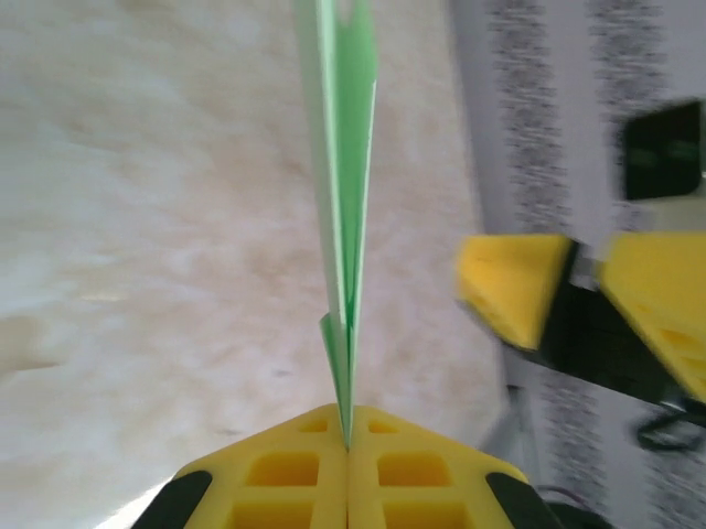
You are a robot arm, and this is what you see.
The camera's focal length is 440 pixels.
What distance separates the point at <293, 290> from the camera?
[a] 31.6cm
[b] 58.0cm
[a] 31.6cm
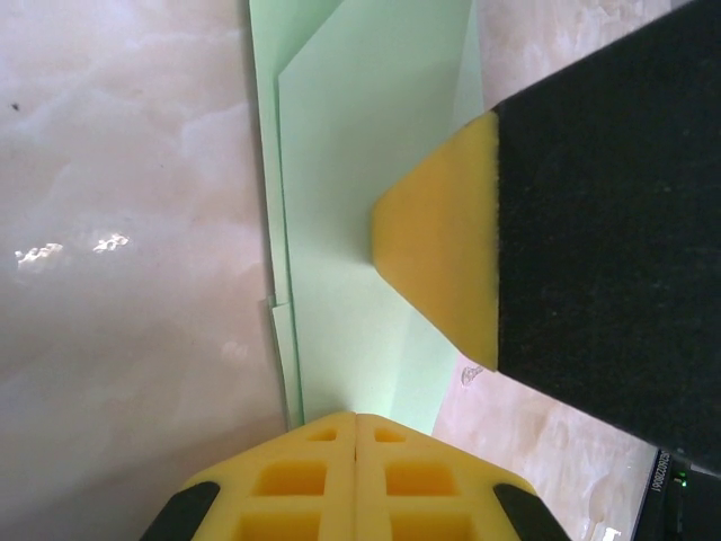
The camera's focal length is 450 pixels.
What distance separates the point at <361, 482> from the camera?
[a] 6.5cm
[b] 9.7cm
[a] 6.5cm
